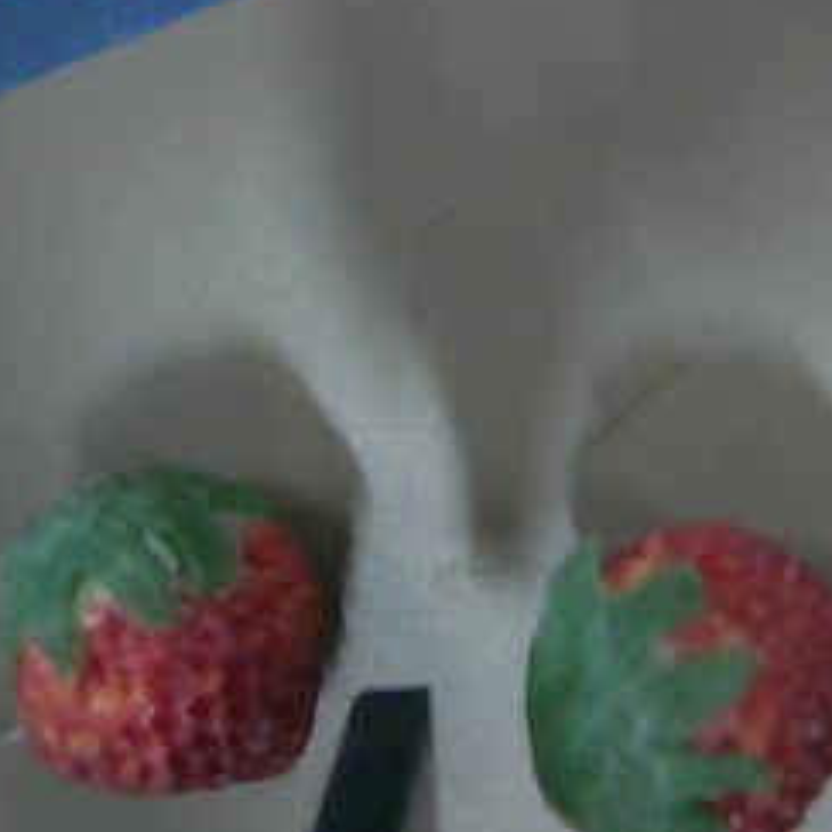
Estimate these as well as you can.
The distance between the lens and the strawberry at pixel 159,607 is 149 mm.
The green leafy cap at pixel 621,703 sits 146 mm from the camera.
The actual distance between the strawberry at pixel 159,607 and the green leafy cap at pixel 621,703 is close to 44 mm.
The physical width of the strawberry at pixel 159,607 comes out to 31 mm.
